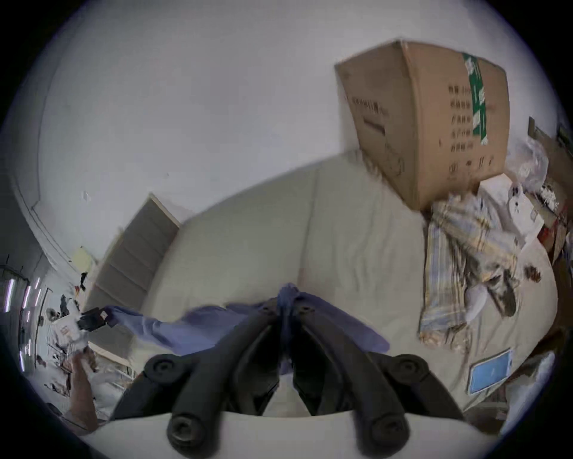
- point <221, 95> distance to camera: 68.5cm.
- point <326, 126> distance to camera: 81.9cm.
- point <414, 219> distance to camera: 44.1cm.
- point <160, 249> distance to camera: 105.0cm.
- point <388, 122> distance to camera: 41.1cm.
- point <409, 165> distance to camera: 39.1cm.
- distance from camera to point <140, 192>: 108.6cm.
